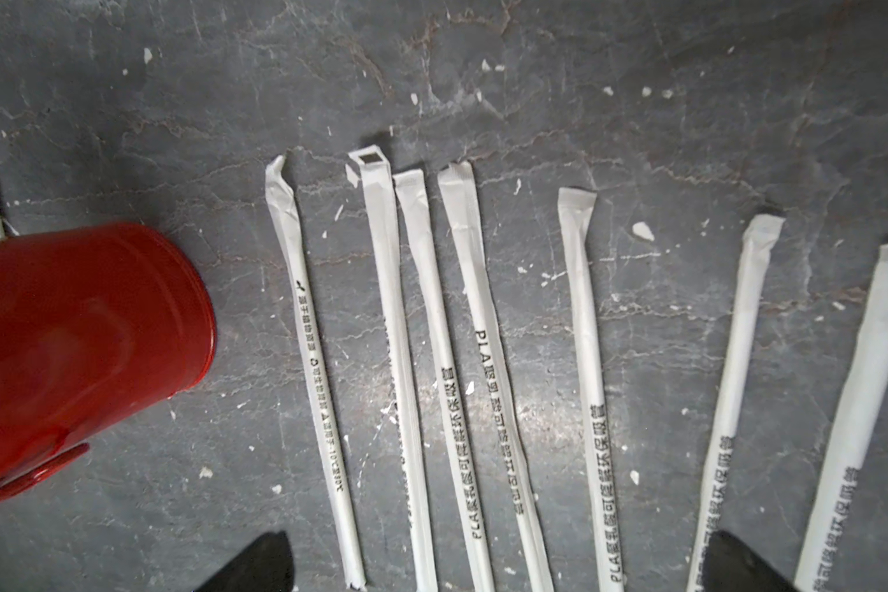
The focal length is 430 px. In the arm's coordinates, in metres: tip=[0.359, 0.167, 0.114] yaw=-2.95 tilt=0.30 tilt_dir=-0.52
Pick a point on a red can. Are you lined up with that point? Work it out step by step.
Red can: pixel (65, 327)
Where the gripper would land: (559, 367)
Error right in the picture: about -0.192 m
Error up in the picture: about 0.020 m
Picture right, in the arm's axes = (cos(yaw), sin(yaw)) = (cos(-2.95), sin(-2.95)) = (-0.982, -0.190)
Picture up, in the arm's axes = (-sin(yaw), cos(yaw)) = (0.190, -0.982)
Move = error right * picture right + error up * picture up = -0.192 * (-0.982, -0.190) + 0.020 * (0.190, -0.982) = (0.192, 0.017) m
Target = tip + move = (0.359, 0.167) + (0.192, 0.017) = (0.551, 0.184) m
Distance to move = sqrt(0.192^2 + 0.017^2) = 0.193 m
Lined up (within 0.02 m)? 0.193 >= 0.02, so no
